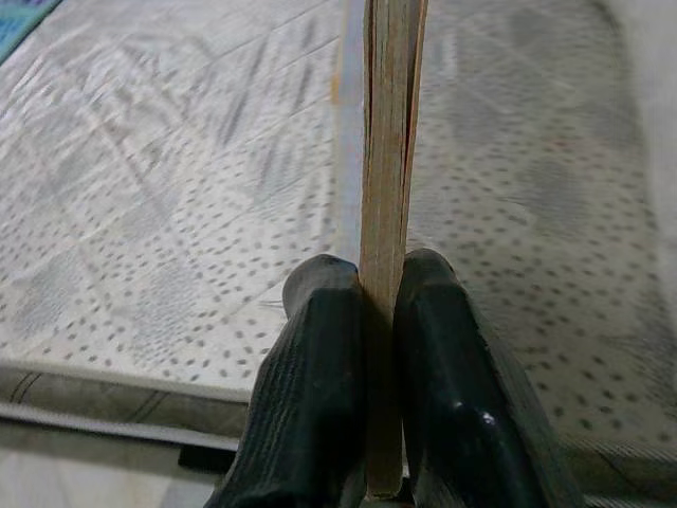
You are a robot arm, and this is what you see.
Give me the range from the camera to the spot at 616,84. Use mm.

Approximately 522 mm

For the thin book located at 388,202 and the spot at 50,245, which is farther from the camera?

The spot at 50,245

Using depth, how far is the thin book located at 388,202 from the spot at 50,245 (mm)?

Approximately 570 mm

At what distance from the camera does the spot at 84,271 appear (mm)?

Approximately 489 mm

Of the spot at 124,61 and the spot at 573,301, which lies nearer to the camera?

The spot at 573,301

In this image, which is closer: the spot at 170,56 or the spot at 538,116?

The spot at 538,116

The spot at 84,271 from the spot at 573,301, distance (mm)?

Approximately 513 mm

Not the pixel distance, the real one: how far is the spot at 124,61 from the spot at 170,56 (mm)?

Approximately 84 mm

